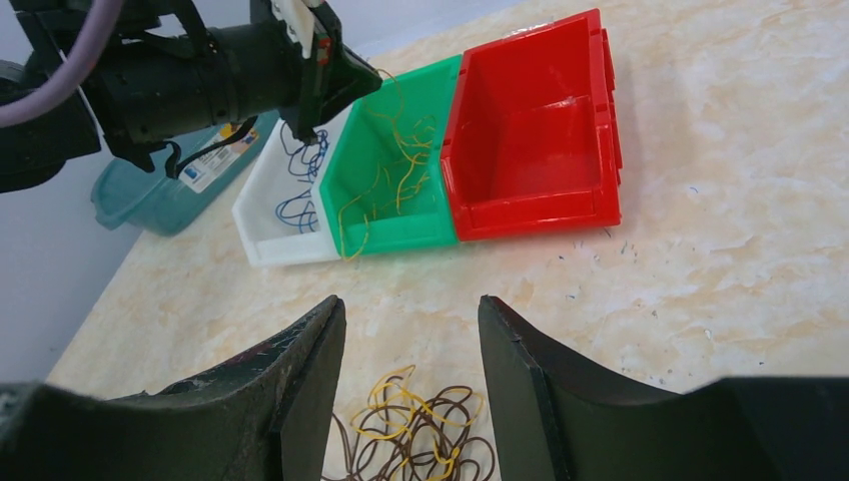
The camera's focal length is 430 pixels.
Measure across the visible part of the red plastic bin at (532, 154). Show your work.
True size ≈ 12.2 cm
Edges: (446, 134), (615, 116)
Size in the image = √((615 - 446)² + (134 - 116)²) = 170 px
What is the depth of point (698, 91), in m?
0.35
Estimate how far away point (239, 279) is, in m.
0.51
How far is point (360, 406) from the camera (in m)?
0.34
